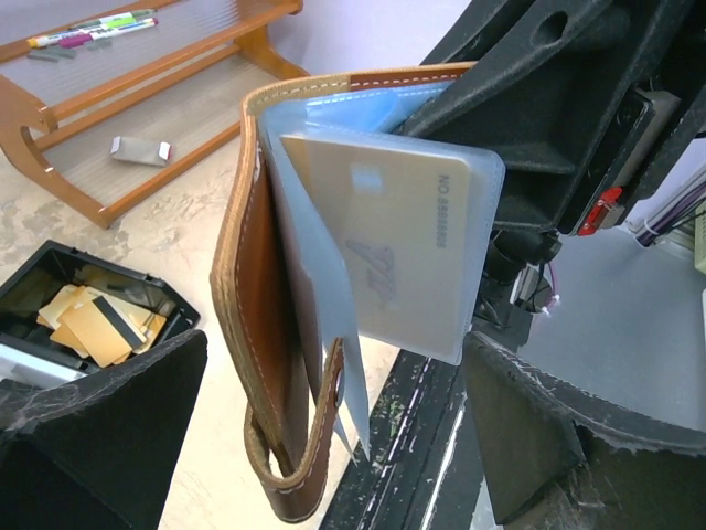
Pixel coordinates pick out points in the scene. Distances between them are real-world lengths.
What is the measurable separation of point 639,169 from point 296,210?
0.353 ft

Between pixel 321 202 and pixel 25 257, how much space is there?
59.0cm

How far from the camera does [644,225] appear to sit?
811 millimetres

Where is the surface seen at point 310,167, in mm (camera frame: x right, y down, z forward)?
(-13, -27, 113)

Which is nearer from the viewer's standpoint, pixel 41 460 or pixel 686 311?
pixel 41 460

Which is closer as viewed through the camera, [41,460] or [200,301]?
[41,460]

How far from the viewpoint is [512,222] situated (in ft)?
0.486

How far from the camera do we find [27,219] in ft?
1.868

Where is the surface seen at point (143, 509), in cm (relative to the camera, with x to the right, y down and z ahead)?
(-5.3, 5.9, 10.5)

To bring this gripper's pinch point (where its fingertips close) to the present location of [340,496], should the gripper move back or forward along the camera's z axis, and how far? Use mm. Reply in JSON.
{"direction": "forward", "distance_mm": 317}

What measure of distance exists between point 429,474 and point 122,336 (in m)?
0.386

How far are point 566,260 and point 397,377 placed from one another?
392 mm

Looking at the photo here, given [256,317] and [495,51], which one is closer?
[256,317]

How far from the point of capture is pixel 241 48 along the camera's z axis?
869 mm

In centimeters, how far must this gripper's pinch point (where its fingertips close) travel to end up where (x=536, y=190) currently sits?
8.8

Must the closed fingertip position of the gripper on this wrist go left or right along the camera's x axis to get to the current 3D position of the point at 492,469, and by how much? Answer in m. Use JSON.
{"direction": "right", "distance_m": 0.045}

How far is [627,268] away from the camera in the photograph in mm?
763

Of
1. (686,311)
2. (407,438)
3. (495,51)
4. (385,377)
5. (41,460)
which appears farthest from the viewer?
(686,311)

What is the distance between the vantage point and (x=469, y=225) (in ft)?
0.350

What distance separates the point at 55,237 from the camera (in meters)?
0.564

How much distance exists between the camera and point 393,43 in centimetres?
80.1

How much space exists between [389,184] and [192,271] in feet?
1.728

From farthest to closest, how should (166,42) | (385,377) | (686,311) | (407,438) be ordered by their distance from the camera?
(686,311), (166,42), (385,377), (407,438)

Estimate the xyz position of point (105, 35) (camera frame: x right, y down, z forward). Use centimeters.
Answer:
(-34.3, -31.5, 57.4)

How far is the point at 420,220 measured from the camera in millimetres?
110

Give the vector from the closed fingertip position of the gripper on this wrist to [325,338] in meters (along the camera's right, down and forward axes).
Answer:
(0.000, -0.008, -0.043)

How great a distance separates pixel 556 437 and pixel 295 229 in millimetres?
68
